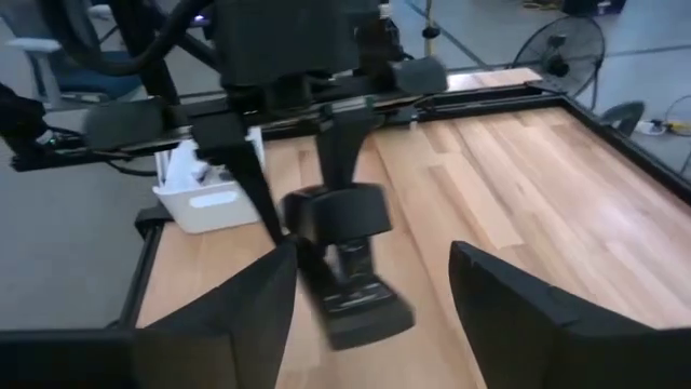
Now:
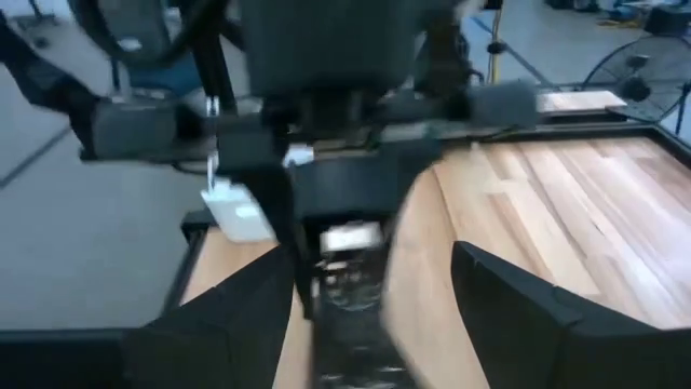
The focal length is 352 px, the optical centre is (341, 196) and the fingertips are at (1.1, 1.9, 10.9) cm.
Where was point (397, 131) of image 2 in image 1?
[343, 103]
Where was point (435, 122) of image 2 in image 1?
[368, 96]
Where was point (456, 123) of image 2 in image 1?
[384, 95]
